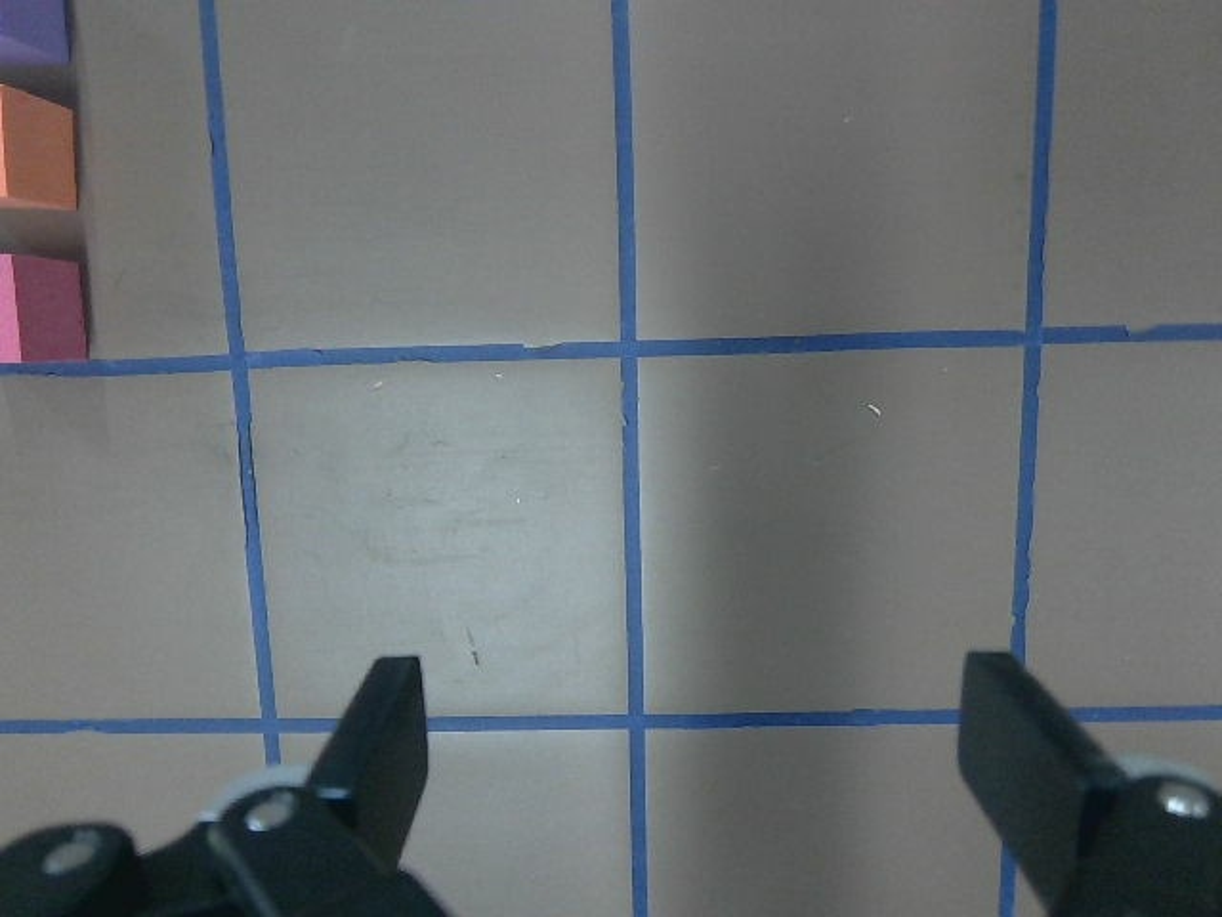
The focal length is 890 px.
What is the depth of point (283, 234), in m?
0.534
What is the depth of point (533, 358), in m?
0.540
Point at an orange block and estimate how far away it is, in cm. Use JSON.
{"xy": [35, 125], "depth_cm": 49.8}
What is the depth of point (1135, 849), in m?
0.091
